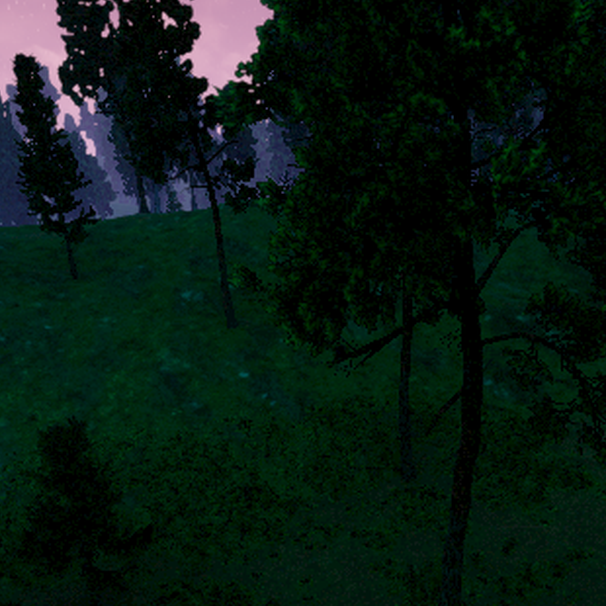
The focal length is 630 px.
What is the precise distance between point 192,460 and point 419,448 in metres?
13.4

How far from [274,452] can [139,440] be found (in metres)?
8.27

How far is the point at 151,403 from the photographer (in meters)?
41.2

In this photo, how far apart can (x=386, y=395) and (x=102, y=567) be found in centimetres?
1996

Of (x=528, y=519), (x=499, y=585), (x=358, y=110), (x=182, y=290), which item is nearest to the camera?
(x=358, y=110)

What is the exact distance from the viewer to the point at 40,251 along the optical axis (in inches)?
2448

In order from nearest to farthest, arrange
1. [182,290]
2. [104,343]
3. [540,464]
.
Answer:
1. [540,464]
2. [104,343]
3. [182,290]

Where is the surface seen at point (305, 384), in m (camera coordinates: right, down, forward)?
(0.30, 5.73, 42.69)

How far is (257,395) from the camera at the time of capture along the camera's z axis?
1661 inches

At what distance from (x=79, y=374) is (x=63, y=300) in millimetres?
10245

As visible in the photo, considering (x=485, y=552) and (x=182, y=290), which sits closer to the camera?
(x=485, y=552)

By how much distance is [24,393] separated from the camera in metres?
42.1

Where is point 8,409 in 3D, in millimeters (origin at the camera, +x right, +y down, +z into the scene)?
(-18241, 6947, 40458)

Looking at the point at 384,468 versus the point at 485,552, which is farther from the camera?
the point at 384,468

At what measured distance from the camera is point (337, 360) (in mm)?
15530

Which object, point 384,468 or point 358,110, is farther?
point 384,468

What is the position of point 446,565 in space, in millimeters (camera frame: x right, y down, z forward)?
(4667, 8538, 18881)

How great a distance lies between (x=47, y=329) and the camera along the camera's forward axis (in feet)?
157

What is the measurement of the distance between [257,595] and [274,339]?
77.5 ft

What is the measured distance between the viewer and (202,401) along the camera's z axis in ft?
137

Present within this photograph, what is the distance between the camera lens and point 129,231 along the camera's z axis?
66255 millimetres

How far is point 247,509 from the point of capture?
1266 inches

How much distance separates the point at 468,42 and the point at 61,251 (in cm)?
5690
